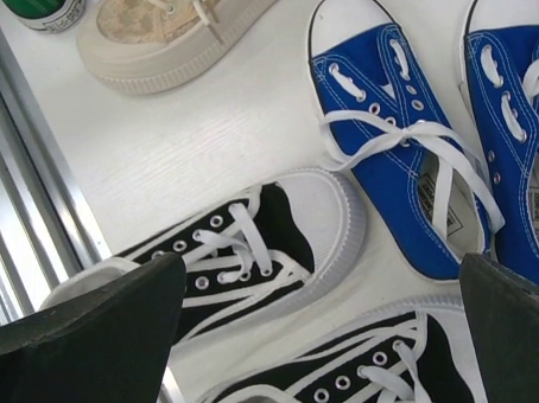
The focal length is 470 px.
When pixel columns are numbered from the right, which object has the smaller column index, the blue sneaker at (386, 129) or the beige sneaker at (188, 1)?
The blue sneaker.
With col = 1 - int(2 * x / width), which index would the blue sneaker at (386, 129) get, column 1 or column 0?
Column 0.
Which vertical line of a 3x3 composition grid lies farther from the beige sneaker at (188, 1): right or left?
Right.
